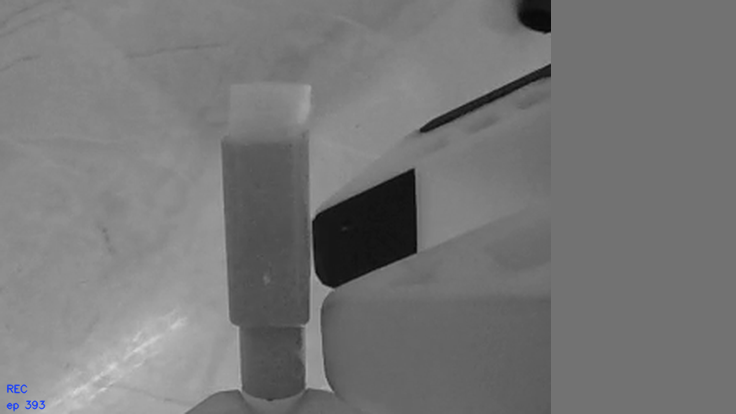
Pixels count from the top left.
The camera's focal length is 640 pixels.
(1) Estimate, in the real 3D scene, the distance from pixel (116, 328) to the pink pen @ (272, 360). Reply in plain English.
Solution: The distance is about 2.8 in.
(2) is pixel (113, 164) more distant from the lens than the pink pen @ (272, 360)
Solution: yes
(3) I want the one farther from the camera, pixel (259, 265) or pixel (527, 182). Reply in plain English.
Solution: Pixel (527, 182) is more distant.
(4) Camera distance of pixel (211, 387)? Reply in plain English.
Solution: Roughly 6.5 in.
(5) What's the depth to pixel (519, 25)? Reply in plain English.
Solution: Somewhere near 9.3 in.
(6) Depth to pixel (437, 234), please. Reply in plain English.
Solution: I'd say 4.8 in.
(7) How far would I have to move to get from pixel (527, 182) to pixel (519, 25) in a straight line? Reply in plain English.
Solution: Looks like 5.5 in.
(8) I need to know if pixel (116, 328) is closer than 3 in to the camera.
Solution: no
